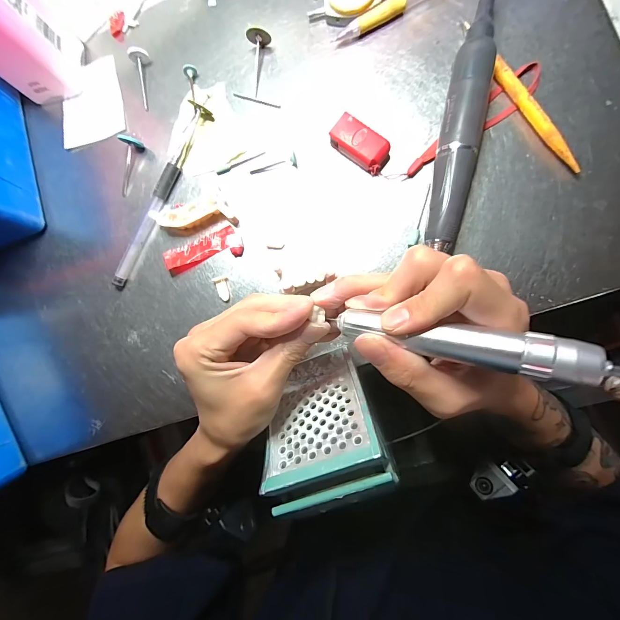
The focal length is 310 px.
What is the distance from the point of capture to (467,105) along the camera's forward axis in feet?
0.688

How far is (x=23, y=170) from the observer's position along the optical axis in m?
0.274

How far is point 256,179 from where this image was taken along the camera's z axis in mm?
252

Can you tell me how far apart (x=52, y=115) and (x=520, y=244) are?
1.432 ft

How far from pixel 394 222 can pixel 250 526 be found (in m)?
0.281

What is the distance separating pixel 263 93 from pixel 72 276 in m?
0.230

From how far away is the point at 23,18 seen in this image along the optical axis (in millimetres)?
236

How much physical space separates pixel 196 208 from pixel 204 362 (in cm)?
13.3

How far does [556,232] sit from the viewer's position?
0.220 metres

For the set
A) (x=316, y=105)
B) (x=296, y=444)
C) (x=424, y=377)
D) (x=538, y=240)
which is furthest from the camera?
(x=316, y=105)

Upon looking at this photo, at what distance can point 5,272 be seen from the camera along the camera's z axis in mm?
290

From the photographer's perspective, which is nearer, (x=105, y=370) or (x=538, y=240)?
(x=538, y=240)

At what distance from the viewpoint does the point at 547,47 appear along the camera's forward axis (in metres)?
0.227

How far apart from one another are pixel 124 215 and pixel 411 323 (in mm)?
261

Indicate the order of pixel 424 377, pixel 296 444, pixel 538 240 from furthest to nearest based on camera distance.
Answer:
pixel 538 240, pixel 296 444, pixel 424 377

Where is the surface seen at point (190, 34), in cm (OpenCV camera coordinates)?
(-10.6, -24.4, 27.4)

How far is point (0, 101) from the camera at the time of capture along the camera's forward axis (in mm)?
269

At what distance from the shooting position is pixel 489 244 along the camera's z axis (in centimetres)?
22.7

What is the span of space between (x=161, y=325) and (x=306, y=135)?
199 millimetres

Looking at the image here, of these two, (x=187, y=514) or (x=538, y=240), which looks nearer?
(x=538, y=240)

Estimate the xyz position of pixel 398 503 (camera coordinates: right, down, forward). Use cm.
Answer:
(9.2, 20.2, 32.3)

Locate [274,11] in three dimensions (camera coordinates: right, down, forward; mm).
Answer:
(-30, -254, 262)

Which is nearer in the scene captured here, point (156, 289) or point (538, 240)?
point (538, 240)
